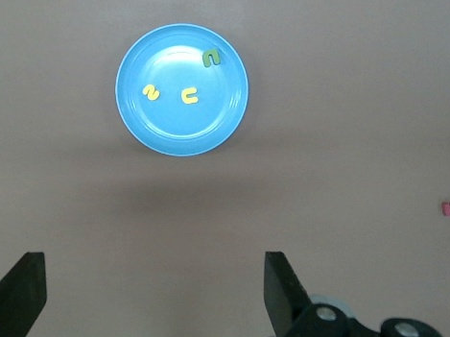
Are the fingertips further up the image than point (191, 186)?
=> no
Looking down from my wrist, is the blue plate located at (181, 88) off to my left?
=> no
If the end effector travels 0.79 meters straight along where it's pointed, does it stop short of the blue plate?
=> no
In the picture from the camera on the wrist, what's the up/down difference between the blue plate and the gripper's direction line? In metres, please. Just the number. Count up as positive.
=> 0.073
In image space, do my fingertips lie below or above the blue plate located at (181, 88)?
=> below
